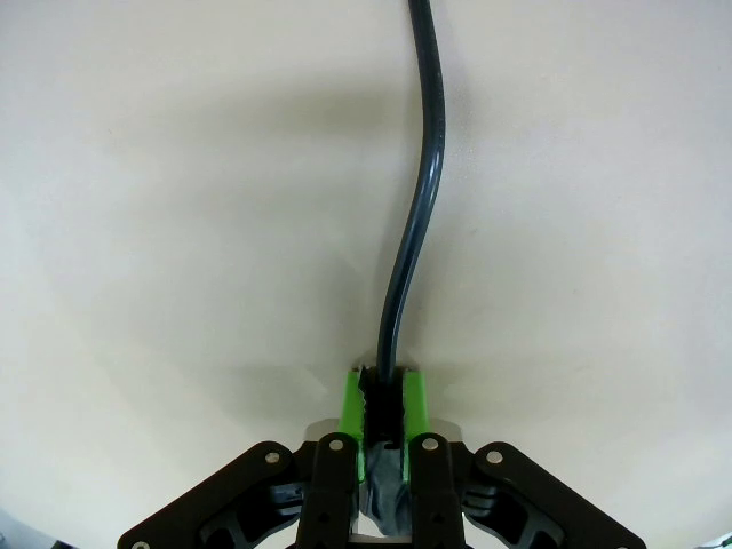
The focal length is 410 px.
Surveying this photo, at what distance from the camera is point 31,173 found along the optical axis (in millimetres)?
136

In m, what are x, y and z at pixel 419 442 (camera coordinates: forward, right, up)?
(0.102, 0.014, -0.041)

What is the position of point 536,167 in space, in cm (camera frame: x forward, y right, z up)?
(12.7, 5.7, 3.9)

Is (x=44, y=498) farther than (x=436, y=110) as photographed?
Yes

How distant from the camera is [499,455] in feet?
0.317

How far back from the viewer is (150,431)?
0.590ft

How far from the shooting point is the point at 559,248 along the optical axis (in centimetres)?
13.6

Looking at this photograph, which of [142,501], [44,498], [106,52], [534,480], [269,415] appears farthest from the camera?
[44,498]

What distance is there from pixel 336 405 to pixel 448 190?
0.095 m

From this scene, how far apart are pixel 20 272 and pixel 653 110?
0.285m

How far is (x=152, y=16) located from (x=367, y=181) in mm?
102

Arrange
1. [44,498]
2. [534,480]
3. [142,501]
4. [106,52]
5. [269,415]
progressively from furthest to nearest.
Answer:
[44,498] > [142,501] > [269,415] > [106,52] > [534,480]

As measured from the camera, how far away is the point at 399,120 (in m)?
0.125

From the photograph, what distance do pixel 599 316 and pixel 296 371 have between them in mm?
122

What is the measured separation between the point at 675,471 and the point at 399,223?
0.214m

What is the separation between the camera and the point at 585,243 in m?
0.134

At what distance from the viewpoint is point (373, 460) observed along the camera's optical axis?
13.4 cm

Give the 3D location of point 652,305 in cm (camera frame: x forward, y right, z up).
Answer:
(14.1, 11.7, -0.9)

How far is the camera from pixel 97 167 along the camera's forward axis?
0.441 ft

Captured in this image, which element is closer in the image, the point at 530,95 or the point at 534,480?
the point at 534,480

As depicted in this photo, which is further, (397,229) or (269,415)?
(269,415)

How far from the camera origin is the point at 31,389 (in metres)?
0.181

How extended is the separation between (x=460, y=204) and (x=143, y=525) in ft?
0.427
